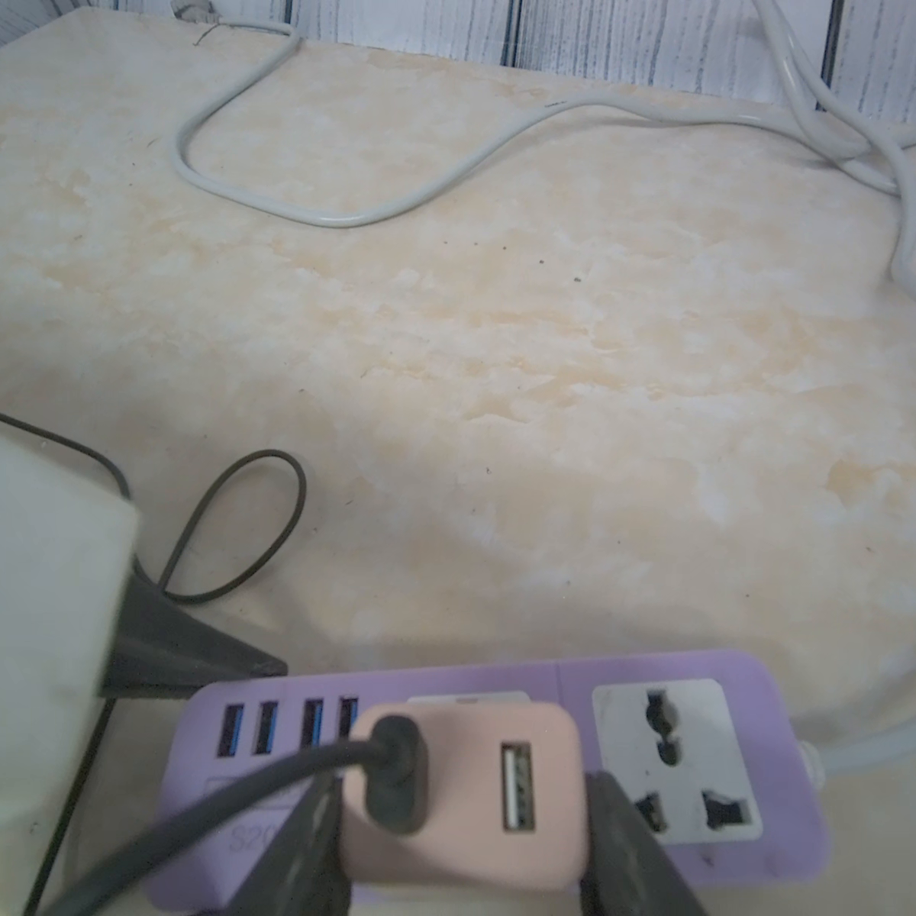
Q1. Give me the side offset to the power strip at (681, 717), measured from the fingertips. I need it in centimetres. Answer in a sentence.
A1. The side offset from the fingertips to the power strip at (681, 717) works out to 5cm right.

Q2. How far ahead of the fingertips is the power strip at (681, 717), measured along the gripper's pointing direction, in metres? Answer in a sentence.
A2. The remaining forward travel before the fingers are even with the power strip at (681, 717) is 0.02m.

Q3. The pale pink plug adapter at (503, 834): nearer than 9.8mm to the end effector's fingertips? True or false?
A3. false

